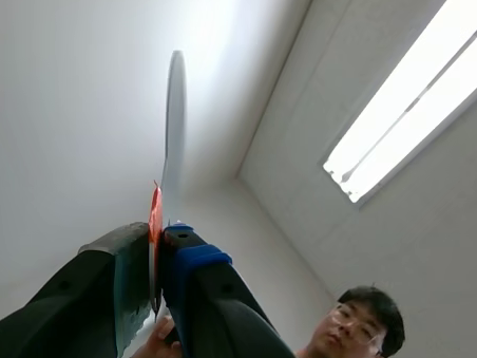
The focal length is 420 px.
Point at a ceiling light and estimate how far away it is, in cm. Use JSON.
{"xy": [406, 109], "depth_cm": 155.5}
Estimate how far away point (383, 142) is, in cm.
173.5
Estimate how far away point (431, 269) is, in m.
1.89
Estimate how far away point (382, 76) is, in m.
1.57
